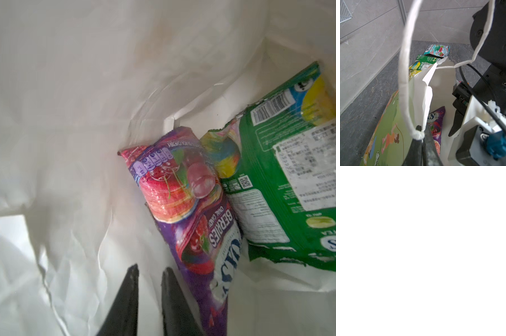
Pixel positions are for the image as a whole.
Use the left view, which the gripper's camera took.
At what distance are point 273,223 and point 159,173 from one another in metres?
0.128

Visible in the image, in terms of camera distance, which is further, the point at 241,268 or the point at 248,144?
the point at 241,268

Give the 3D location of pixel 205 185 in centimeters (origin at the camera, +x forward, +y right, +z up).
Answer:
(18.2, 3.4, -1.5)

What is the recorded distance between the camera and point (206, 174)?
19.0 centimetres

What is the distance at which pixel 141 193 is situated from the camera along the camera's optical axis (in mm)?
162

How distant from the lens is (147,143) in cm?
17.6

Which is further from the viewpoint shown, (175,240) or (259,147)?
(259,147)

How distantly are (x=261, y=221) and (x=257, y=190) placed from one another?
3.3 centimetres

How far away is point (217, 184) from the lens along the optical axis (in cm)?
20.1

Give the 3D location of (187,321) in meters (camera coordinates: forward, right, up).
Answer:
(0.062, 0.006, -0.047)

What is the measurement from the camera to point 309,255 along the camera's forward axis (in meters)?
0.187

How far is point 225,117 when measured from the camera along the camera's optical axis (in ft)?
0.738

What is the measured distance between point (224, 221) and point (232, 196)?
41 mm

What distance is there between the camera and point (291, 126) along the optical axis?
0.160 m

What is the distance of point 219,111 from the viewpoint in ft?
0.745

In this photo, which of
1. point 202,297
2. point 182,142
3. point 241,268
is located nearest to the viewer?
point 202,297

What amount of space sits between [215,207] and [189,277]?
66mm
